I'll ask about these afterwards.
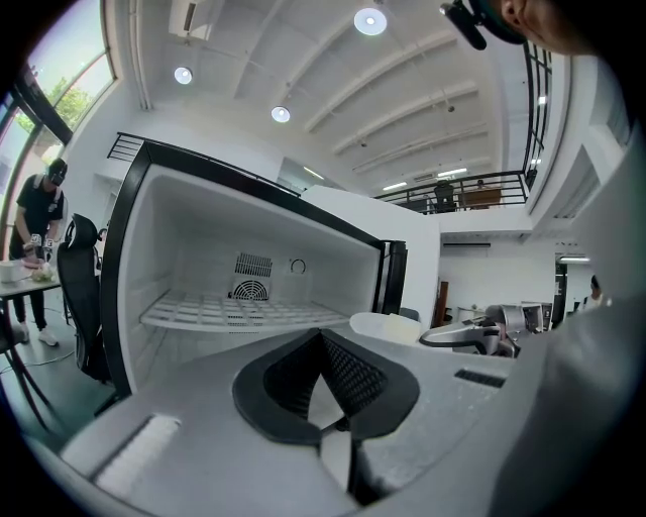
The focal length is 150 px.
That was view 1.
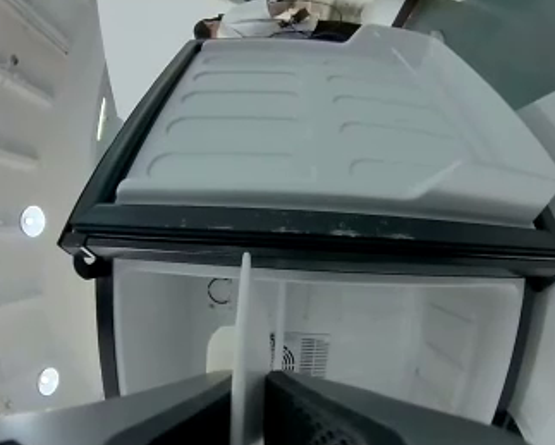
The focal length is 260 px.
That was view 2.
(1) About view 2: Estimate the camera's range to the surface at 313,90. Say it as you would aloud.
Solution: One foot.
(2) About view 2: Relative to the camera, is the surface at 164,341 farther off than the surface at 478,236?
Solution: Yes.
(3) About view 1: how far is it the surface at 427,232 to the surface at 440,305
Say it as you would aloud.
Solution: Six feet.
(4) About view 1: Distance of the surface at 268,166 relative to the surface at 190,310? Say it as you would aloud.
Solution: Seventeen feet.
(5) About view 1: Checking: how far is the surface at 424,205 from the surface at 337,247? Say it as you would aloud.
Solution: Fourteen feet.
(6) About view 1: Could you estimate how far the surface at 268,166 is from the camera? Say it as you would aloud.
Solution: Fourteen feet.
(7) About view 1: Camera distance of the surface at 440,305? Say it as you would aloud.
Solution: Eight feet.
